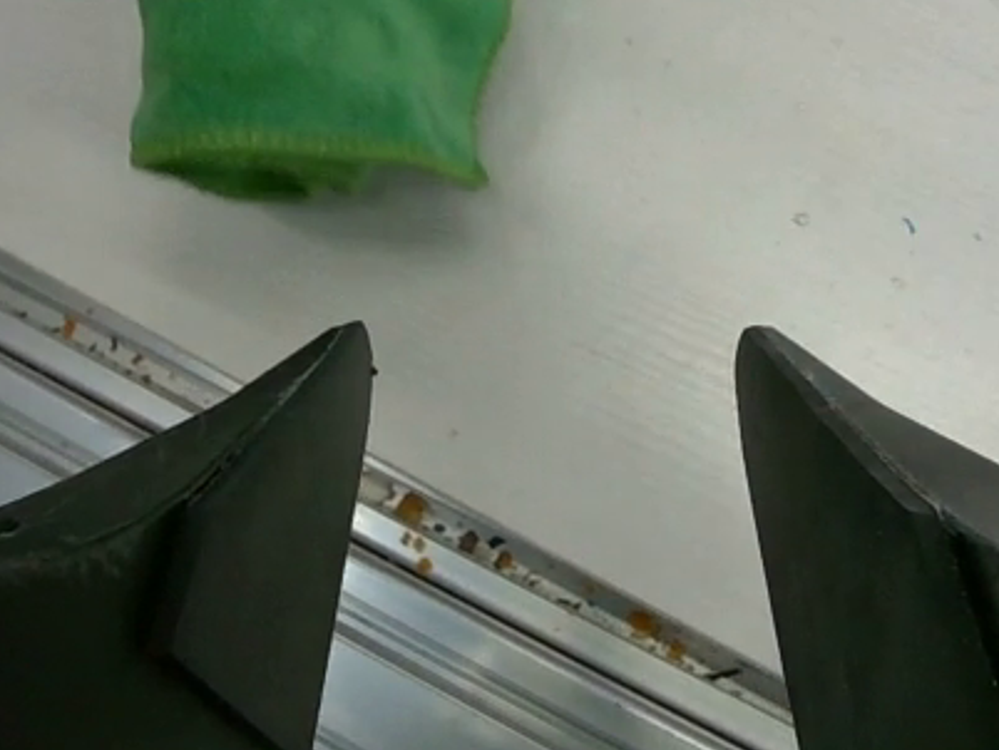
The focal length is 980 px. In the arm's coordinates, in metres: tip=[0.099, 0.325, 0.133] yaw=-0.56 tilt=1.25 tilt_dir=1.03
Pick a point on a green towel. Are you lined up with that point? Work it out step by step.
Green towel: pixel (324, 23)
Where the gripper would land if it went straight down: (581, 469)
Gap right in the picture ≈ -0.053 m
Gap up in the picture ≈ 0.082 m
Picture right, in the arm's axes = (cos(yaw), sin(yaw)) = (cos(-0.56), sin(-0.56)) = (0.847, -0.531)
Picture up, in the arm's axes = (-sin(yaw), cos(yaw)) = (0.531, 0.847)
Move = gap right × picture right + gap up × picture up = -0.053 × (0.847, -0.531) + 0.082 × (0.531, 0.847) = (-0.001, 0.098) m
Target = tip + move = (0.099, 0.325) + (-0.001, 0.098) = (0.098, 0.423) m
Length of the move = √((-0.001)² + 0.098²) = 0.098 m
Lined up (within 0.02 m)? 0.098 ≥ 0.02, so no
